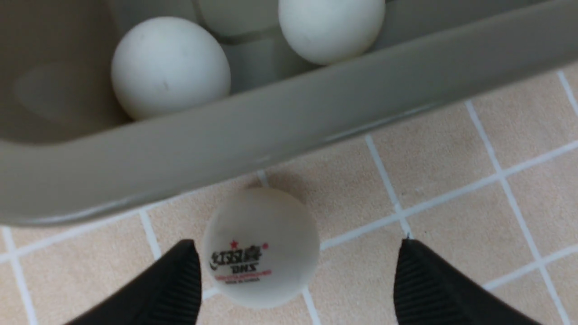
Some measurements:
Judging by eye, the point at 208,276 is 15.6 centimetres from the camera.
The vector from the point at 417,92 to the point at 96,152 has a length of 6.1 centimetres.
As for the point at 346,269 and the point at 221,109, the farther away is the point at 346,269.
From where the picture was taken, the point at 417,92 is about 8.0 centimetres away.
